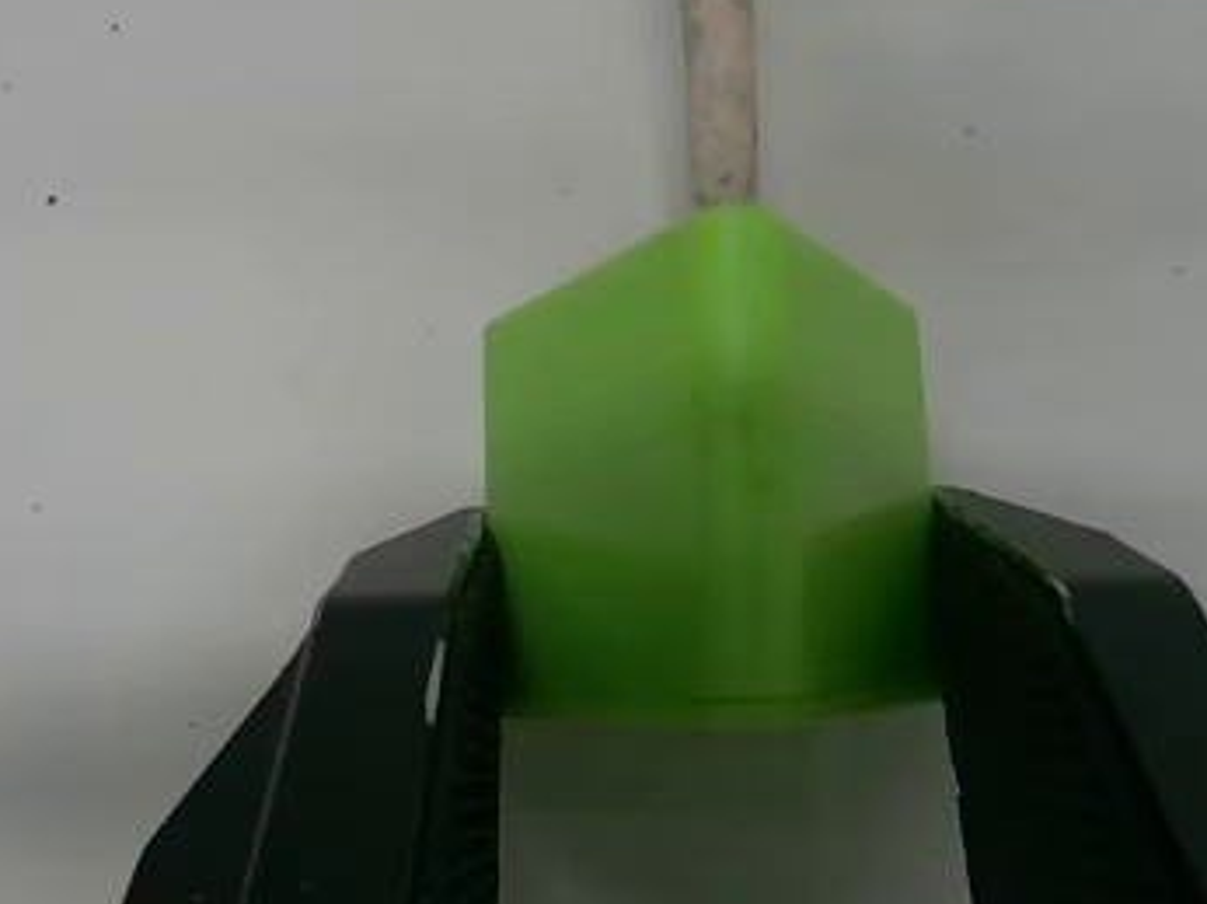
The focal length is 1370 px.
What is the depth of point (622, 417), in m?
0.085
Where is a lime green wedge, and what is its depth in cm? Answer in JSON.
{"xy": [706, 413], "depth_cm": 7.8}
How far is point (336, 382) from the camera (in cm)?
10.5
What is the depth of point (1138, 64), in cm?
11.2
